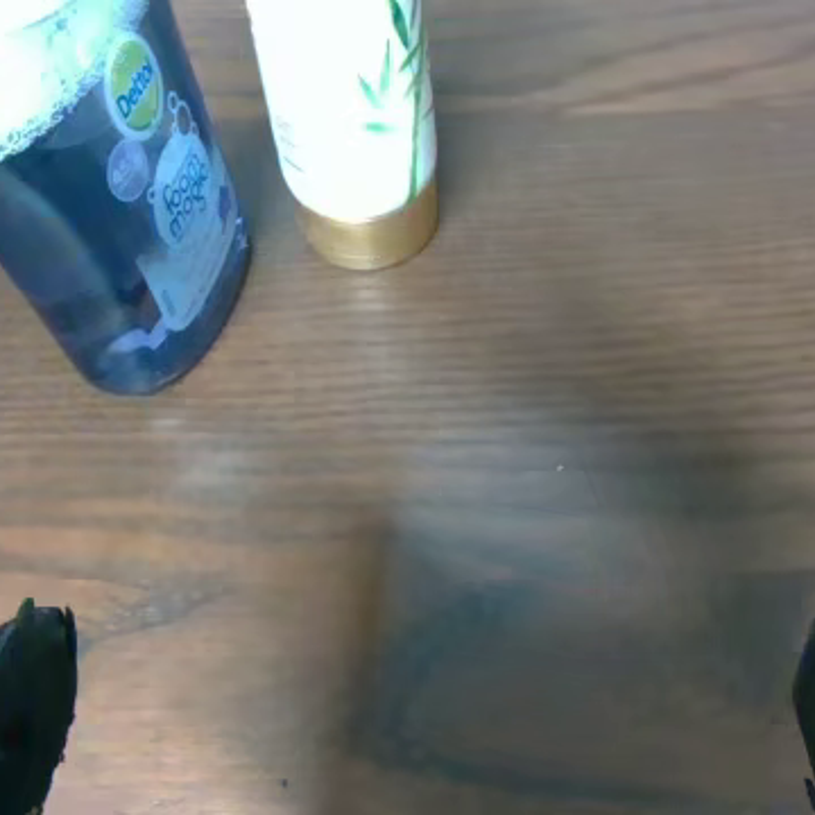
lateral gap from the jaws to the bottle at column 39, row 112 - 8.2 cm left
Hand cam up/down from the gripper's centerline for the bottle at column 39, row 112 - up
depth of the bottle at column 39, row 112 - 15.1 cm
